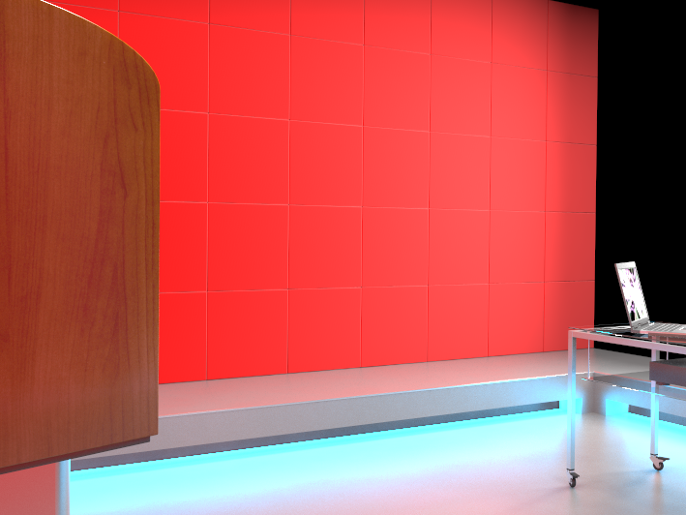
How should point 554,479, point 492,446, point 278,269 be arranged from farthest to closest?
point 278,269
point 492,446
point 554,479

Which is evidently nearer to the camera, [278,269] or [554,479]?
[554,479]

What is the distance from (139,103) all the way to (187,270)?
159 inches

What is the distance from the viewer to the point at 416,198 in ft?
18.1

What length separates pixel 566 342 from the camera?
618 centimetres

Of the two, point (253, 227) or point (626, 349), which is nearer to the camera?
point (253, 227)

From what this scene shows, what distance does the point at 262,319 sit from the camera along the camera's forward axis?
5.02m

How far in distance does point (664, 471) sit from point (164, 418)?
7.56ft

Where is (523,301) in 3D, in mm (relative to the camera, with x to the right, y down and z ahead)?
(1267, 308, 5968)

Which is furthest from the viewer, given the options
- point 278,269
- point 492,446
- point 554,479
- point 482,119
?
point 482,119

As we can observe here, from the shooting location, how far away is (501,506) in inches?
135

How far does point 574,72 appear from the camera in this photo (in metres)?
6.14

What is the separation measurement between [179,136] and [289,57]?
84 centimetres

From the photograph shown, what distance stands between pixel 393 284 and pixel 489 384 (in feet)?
3.17

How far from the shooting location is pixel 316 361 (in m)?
5.20

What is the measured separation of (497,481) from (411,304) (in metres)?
1.89

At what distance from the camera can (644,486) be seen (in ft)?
12.1

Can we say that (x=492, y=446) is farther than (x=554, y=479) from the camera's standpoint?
Yes

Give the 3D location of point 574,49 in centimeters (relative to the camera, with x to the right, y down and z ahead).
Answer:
(167, -150, 613)

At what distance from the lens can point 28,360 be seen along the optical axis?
75 centimetres

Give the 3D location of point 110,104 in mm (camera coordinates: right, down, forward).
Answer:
(-214, -142, 800)

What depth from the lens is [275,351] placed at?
16.6 feet

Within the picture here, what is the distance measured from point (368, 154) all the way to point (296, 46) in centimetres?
78
